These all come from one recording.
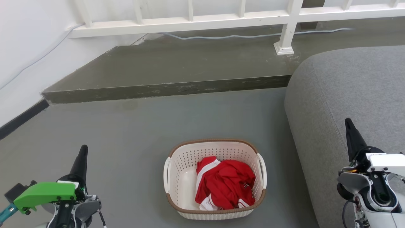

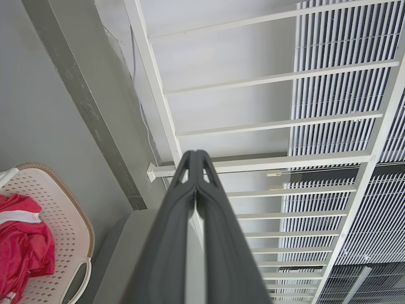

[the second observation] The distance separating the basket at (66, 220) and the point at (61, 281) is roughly 0.129 m.
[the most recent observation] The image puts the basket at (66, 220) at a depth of 0.463 m.
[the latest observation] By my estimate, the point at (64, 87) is 0.594 m from the camera.
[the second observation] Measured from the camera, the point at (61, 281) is 0.417 m away.
